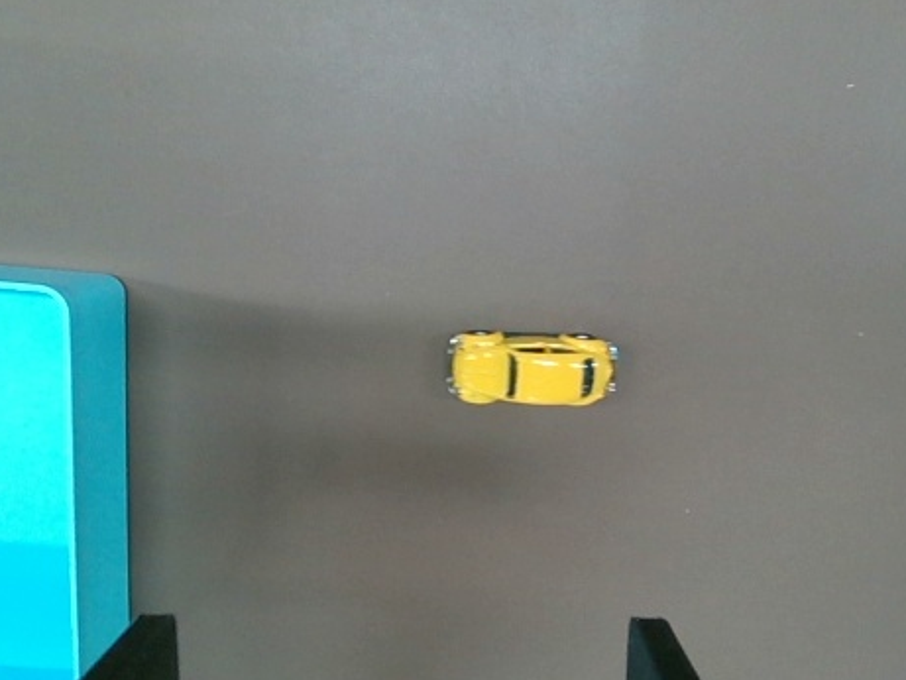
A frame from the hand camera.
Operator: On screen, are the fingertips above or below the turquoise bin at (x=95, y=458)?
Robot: below
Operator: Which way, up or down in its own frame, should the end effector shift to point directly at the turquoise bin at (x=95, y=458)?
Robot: down
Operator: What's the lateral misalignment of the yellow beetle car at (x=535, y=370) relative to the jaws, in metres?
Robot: 0.058 metres right
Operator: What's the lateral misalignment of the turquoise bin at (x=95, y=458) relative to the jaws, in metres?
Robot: 0.207 metres left
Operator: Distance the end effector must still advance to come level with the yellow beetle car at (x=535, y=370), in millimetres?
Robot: 294 millimetres
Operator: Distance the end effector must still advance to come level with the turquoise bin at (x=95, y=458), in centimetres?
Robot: 29.2 centimetres
